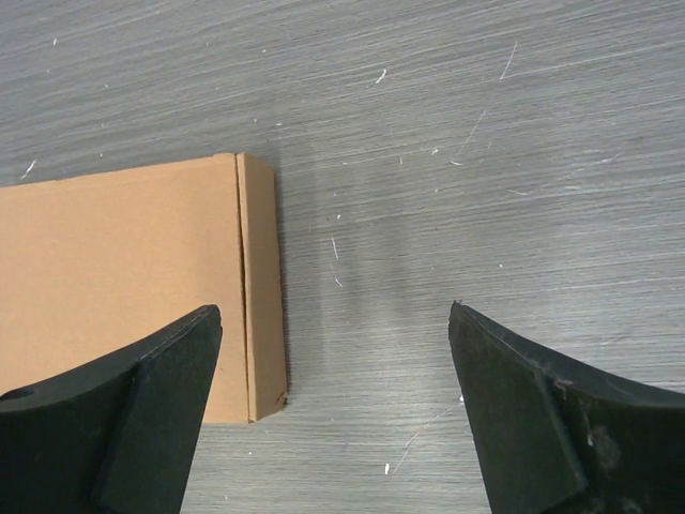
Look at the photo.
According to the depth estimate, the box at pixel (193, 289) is 28.5 cm from the camera.
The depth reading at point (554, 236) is 29.1 cm.
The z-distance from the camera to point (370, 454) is 31.7 cm.
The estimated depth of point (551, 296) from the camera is 29.1 cm.
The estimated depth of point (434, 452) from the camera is 30.7 cm.
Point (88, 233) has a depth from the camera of 30.5 cm.
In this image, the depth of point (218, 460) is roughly 34.6 cm.
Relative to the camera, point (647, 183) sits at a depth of 27.9 cm.
